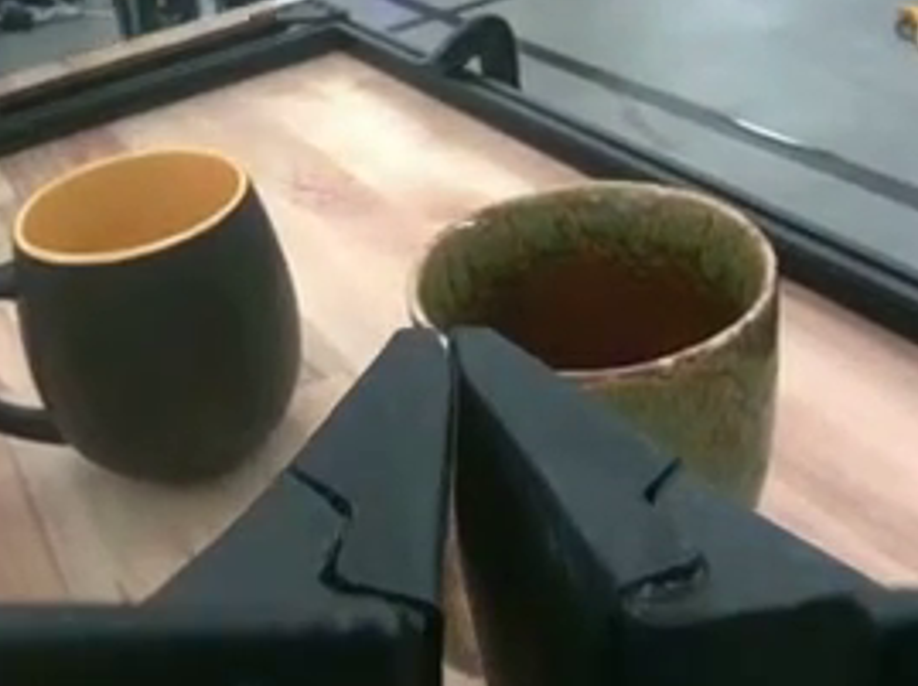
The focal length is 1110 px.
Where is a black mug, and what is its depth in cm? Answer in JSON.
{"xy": [145, 278], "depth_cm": 37.1}
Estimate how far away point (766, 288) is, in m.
0.287
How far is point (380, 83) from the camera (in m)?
0.783
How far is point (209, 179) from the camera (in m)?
0.432
